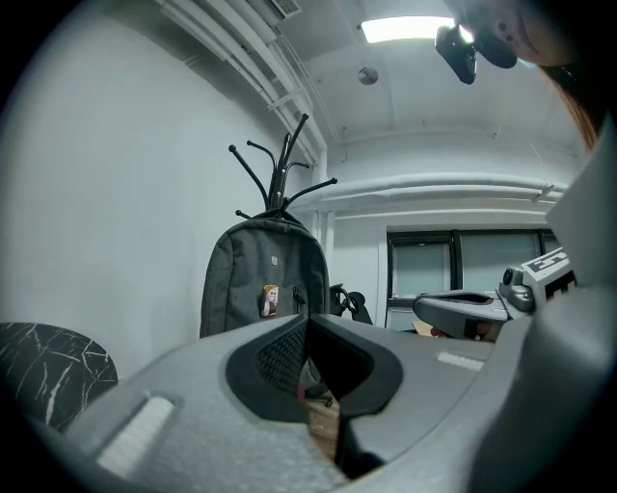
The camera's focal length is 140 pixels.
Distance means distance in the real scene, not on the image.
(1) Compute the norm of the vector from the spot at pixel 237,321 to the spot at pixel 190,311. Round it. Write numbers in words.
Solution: seventy-nine centimetres
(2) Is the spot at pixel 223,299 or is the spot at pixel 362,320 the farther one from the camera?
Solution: the spot at pixel 362,320
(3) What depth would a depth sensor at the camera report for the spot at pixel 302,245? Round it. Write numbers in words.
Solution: thirty-eight centimetres
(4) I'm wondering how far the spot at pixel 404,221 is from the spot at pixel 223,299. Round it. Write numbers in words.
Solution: one hundred eighty-four centimetres
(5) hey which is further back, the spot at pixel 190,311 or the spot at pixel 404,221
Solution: the spot at pixel 404,221
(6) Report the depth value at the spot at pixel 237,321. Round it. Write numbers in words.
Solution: twenty-eight centimetres
